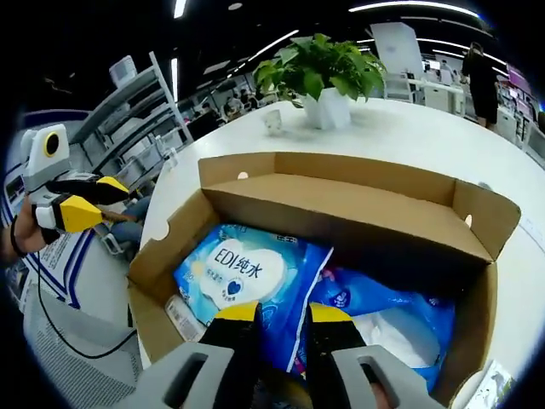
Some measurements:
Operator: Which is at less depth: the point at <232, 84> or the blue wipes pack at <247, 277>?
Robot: The blue wipes pack at <247, 277>
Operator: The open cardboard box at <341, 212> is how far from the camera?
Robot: About 116 millimeters
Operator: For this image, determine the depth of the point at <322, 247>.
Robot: About 134 millimeters
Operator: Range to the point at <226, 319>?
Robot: About 78 millimeters
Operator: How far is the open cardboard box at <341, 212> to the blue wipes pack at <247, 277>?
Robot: About 96 millimeters
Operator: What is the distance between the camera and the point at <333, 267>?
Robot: About 133 millimeters
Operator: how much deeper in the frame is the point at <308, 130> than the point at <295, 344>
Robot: About 418 millimeters
